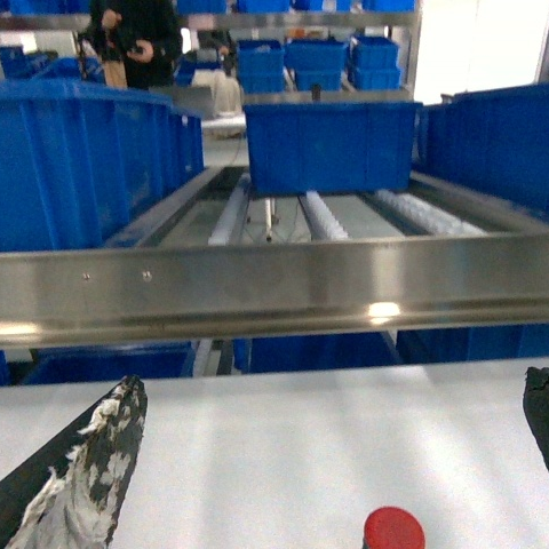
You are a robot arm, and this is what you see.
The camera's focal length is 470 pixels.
How far forward, along the gripper's axis, is the red button near (392, 528) from the tips of the jaws? Measure in inches. 3.7 inches
Is the red button near (392, 528) left or right of the gripper, and by how much? Measure in inches. right by 1.9 inches
How far vertically does the red button near (392, 528) sit from the gripper's forward line, in the gripper's own frame? Measure in inches. down by 8.1 inches
